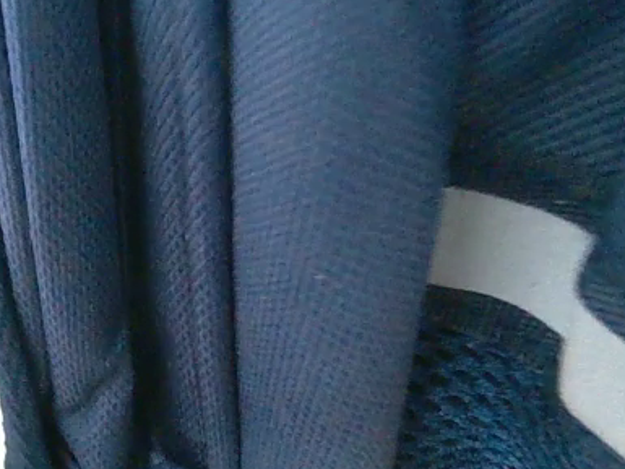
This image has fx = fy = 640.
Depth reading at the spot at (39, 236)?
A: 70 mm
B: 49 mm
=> A
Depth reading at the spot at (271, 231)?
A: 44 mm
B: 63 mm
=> B
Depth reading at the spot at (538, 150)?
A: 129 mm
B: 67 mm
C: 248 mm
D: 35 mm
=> B
